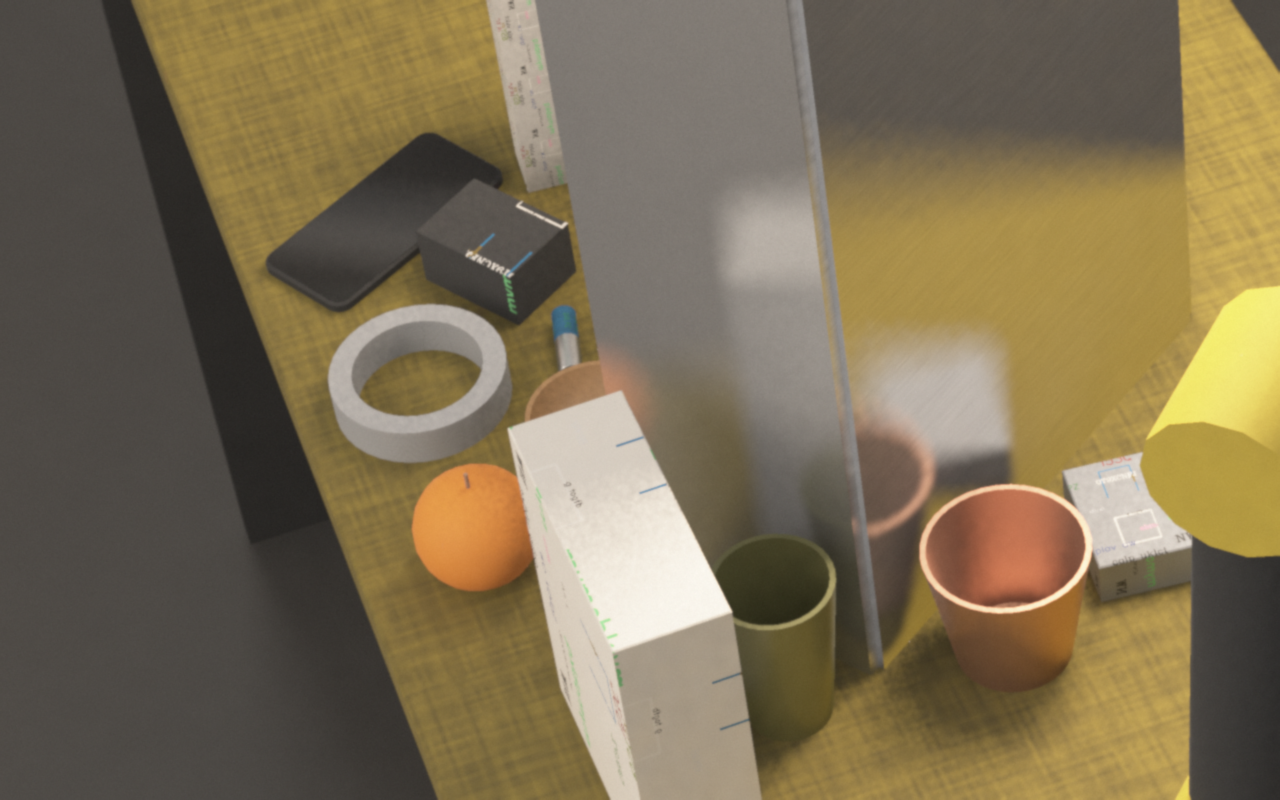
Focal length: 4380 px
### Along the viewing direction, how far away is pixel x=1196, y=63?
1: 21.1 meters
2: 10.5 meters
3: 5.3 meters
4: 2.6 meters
4

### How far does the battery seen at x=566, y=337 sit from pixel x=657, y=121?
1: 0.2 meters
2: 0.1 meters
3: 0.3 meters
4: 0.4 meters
4

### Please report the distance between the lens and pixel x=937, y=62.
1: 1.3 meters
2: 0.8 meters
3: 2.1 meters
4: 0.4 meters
3

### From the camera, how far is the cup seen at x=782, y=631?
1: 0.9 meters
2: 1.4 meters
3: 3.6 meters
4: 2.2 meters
4

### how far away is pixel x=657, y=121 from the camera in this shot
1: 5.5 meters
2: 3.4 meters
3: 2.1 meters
3

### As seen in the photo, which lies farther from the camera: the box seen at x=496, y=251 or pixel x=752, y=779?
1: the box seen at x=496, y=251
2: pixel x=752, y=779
1

